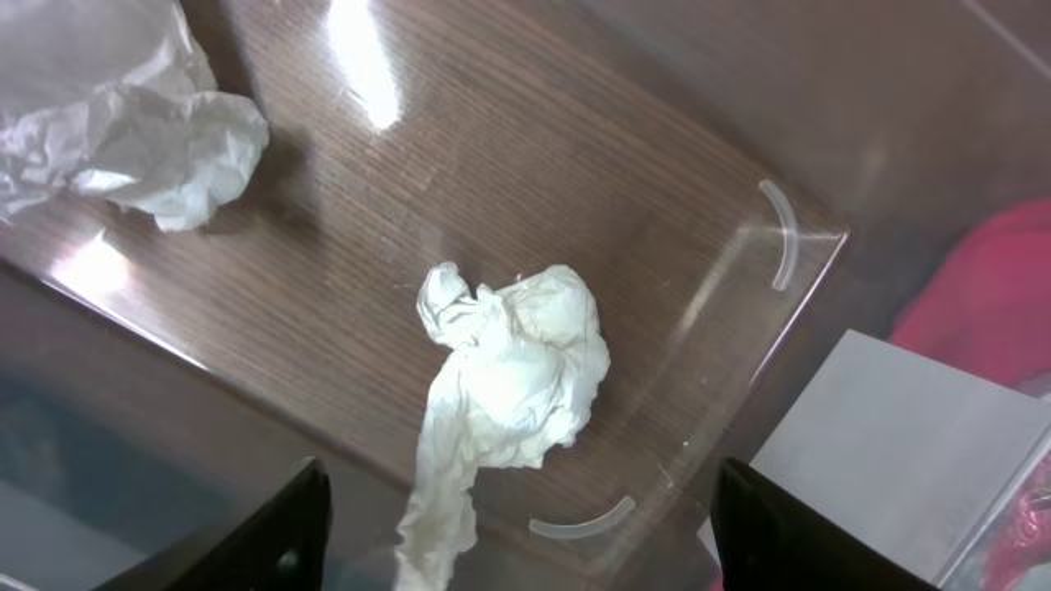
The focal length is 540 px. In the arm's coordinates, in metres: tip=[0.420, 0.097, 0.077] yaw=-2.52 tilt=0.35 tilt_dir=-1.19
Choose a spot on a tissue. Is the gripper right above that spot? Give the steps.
Tissue: pixel (527, 363)
Where the gripper would land: (506, 396)
Gap right in the image ~ 0.006 m
Gap up in the image ~ 0.010 m
Image right, in the arm's axes = (cos(yaw), sin(yaw)) = (cos(-2.52), sin(-2.52)) = (-0.813, -0.582)
Image up, in the arm's axes = (-sin(yaw), cos(yaw)) = (0.582, -0.813)
Move = gap right * image right + gap up * image up = 0.006 * (-0.813, -0.582) + 0.010 * (0.582, -0.813) = (0.001, -0.012) m
New position = tip + move = (0.420, 0.097) + (0.001, -0.012) = (0.421, 0.085) m
Distance to move = sqrt(0.001**2 + (-0.012)**2) = 0.012 m
Lined up (within 0.02 m)? 0.012 < 0.02, so yes
